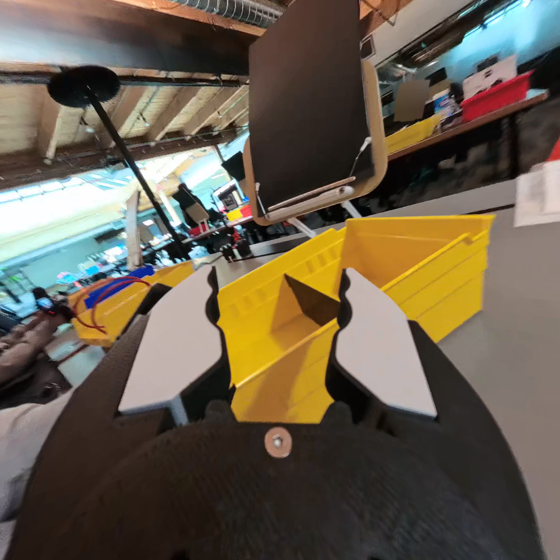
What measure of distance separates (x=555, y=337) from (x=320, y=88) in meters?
0.523

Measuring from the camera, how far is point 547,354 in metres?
0.190

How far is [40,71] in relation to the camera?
9.339 ft

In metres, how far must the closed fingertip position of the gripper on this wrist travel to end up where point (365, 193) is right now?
0.368

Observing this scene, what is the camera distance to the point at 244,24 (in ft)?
10.631

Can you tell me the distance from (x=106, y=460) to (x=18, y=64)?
191.26 inches

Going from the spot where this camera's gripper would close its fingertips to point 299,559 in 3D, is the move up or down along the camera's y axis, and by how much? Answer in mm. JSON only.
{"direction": "down", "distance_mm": 51}

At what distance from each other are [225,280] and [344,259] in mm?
464

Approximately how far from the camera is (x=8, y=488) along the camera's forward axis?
0.893 ft

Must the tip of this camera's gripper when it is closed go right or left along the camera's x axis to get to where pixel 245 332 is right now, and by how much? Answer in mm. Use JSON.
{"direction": "left", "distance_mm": 52}

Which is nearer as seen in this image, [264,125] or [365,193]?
[365,193]

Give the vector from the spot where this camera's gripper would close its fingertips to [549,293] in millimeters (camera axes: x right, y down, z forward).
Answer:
(271, 21, 91)

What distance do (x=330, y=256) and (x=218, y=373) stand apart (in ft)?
1.078

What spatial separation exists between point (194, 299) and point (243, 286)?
0.237 m

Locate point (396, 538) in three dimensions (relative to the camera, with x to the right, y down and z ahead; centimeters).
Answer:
(1.9, 4.3, 3.9)

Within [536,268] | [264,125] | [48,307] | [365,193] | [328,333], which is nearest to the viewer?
[328,333]

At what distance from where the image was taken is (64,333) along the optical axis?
1010 millimetres

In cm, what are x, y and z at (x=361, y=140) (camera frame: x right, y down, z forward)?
(14.5, -24.9, 41.9)

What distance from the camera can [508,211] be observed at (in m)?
0.407

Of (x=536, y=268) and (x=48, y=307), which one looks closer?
(x=536, y=268)

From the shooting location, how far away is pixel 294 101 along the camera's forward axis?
1.650 feet

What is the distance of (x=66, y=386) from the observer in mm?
901

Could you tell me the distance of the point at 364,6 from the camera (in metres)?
4.621

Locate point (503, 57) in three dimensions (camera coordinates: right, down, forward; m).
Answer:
(4.333, -4.316, 4.548)

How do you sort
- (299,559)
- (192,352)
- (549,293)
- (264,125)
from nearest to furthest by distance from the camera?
(299,559) < (192,352) < (549,293) < (264,125)

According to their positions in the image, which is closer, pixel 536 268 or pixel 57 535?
pixel 57 535

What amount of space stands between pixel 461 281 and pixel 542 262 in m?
0.156
